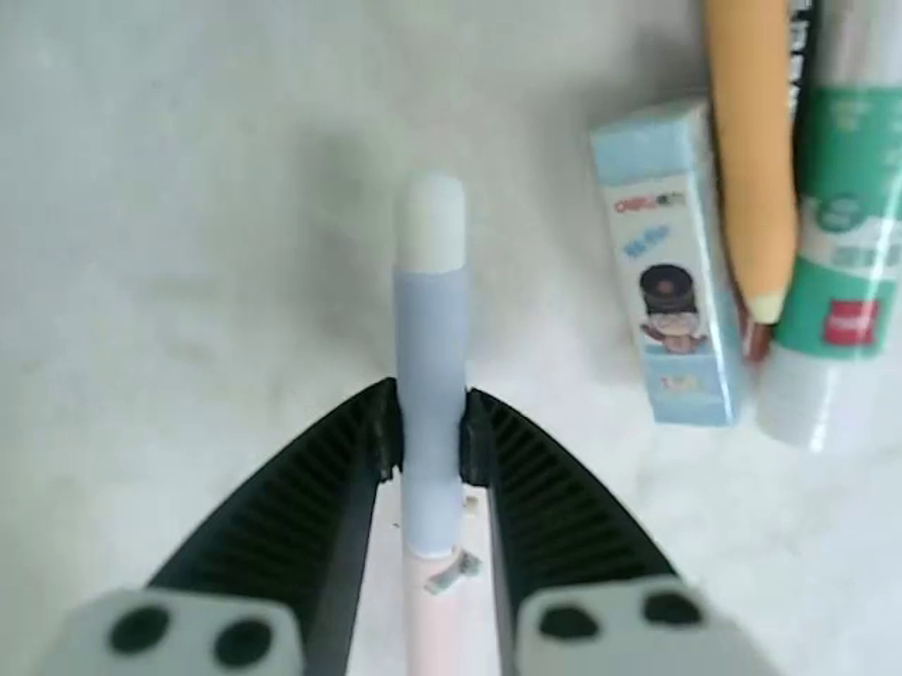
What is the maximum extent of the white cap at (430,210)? Around 1.9 cm
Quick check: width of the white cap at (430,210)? Around 1.4 cm
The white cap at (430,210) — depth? Around 12.2 cm
